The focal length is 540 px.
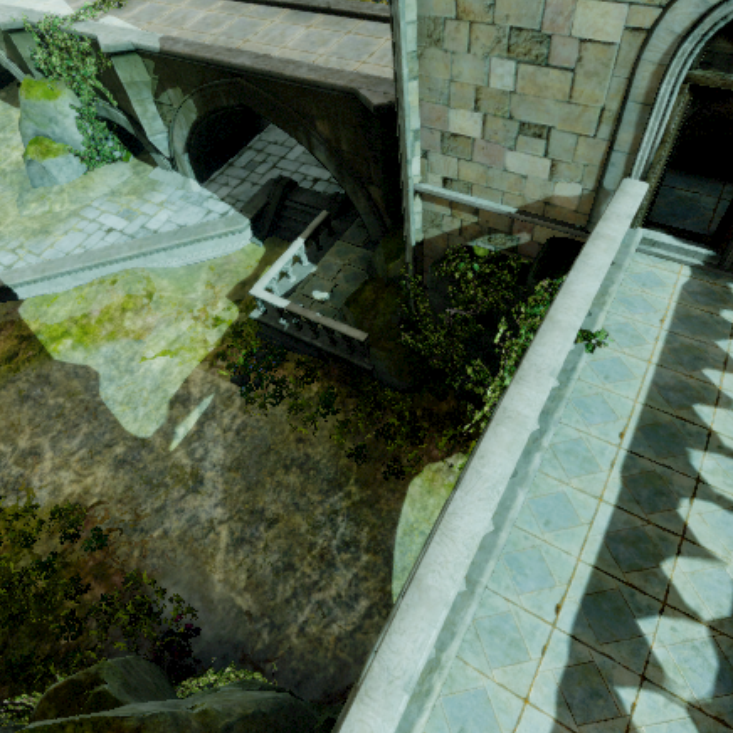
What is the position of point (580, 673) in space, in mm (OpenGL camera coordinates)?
(2057, -2929, -5365)

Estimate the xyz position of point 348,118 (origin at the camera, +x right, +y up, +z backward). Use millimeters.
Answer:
(-445, 6261, -13199)

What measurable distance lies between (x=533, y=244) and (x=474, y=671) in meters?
7.26

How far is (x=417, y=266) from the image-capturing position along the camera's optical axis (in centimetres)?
1213

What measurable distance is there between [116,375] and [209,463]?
447 centimetres

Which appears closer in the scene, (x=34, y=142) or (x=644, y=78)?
(x=644, y=78)

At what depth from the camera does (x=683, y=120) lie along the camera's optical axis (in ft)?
23.4

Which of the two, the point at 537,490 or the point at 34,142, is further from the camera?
the point at 34,142

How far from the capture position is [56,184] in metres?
19.5

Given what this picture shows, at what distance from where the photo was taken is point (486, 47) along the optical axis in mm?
7642

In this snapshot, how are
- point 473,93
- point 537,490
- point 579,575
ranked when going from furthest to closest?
point 473,93 → point 537,490 → point 579,575

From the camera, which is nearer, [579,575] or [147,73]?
[579,575]

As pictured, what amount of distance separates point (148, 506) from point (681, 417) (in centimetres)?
1223

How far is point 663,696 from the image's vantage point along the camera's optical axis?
5193 mm

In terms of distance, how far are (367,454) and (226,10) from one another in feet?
46.4

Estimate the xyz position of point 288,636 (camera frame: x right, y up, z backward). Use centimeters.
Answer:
(-168, -573, -1182)

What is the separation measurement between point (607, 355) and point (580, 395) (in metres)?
0.83

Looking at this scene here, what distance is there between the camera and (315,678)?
11.3 meters

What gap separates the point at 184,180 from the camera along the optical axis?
19.0m

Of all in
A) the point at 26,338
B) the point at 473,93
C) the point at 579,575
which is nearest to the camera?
the point at 579,575

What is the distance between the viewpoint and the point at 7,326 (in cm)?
1723

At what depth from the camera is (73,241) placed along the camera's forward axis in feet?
59.2

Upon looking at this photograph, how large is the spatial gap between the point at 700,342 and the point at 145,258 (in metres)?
16.2
